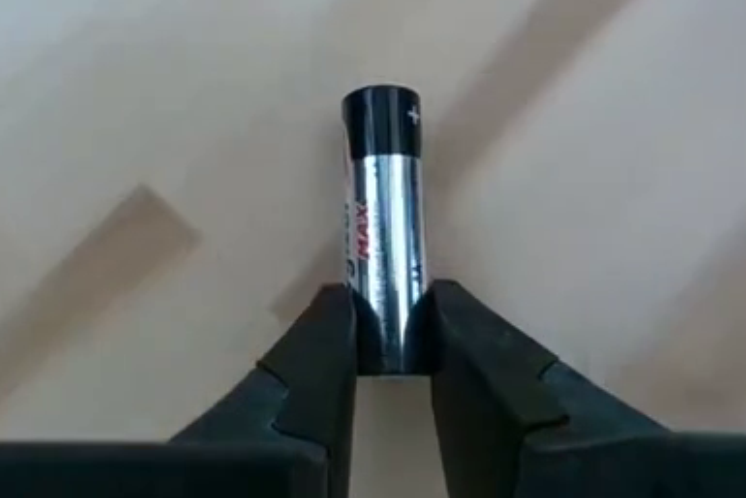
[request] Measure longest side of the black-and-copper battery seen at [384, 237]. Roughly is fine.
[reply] 5 cm
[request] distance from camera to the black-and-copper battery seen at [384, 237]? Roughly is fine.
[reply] 10 cm
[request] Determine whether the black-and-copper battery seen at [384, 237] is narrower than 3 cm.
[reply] yes
